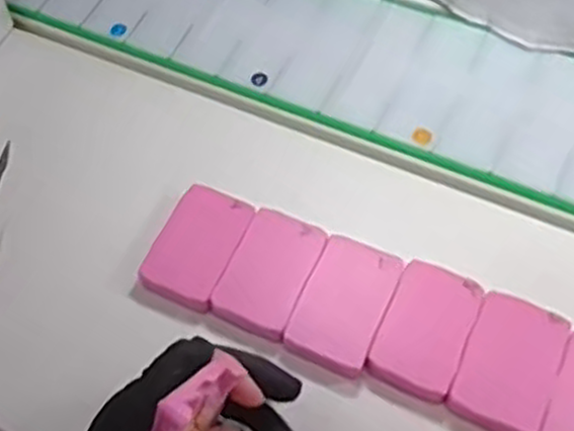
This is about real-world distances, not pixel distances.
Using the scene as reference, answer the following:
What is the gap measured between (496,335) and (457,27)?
0.234 metres

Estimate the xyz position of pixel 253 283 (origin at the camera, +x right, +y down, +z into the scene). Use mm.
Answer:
(-20, 39, 446)

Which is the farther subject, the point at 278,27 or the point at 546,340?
the point at 278,27

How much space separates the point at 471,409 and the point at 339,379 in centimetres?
6.9

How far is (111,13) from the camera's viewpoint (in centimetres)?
56.4

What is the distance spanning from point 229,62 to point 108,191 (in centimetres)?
12.5

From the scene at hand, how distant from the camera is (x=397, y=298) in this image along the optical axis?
442mm

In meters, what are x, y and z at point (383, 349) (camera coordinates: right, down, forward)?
(0.051, 0.072, 0.430)

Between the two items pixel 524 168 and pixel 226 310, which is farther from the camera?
pixel 524 168

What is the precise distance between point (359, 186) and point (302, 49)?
0.354 ft

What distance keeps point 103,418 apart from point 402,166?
252 mm

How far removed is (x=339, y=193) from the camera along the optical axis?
51.7 cm

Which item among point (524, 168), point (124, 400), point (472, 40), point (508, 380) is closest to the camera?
point (124, 400)

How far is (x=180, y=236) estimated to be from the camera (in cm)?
46.0

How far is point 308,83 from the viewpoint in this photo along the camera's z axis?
530 mm

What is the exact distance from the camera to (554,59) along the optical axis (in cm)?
54.3

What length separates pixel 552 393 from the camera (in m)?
0.418

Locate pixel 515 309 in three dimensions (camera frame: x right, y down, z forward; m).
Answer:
(0.124, 0.051, 0.442)

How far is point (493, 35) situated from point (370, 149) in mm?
127

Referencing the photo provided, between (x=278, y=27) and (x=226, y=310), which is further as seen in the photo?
(x=278, y=27)

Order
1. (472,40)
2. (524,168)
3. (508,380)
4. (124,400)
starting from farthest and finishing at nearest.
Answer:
1. (472,40)
2. (524,168)
3. (508,380)
4. (124,400)

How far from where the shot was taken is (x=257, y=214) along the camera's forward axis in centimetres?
46.7

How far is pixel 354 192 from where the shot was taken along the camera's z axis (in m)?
0.515
